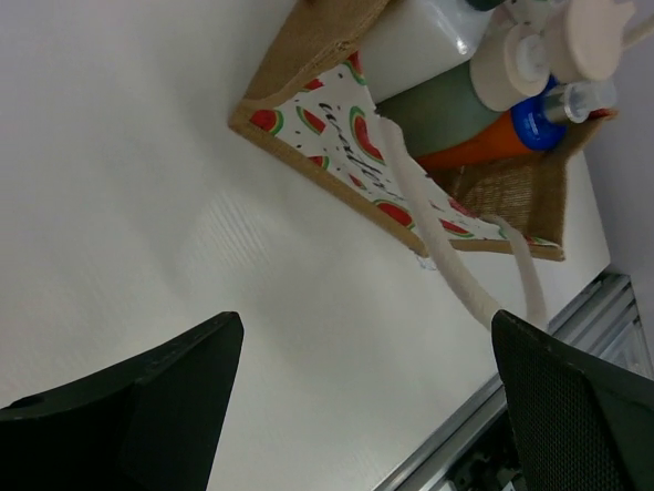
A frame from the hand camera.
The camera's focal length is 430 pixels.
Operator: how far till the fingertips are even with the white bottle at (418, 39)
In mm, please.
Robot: 163
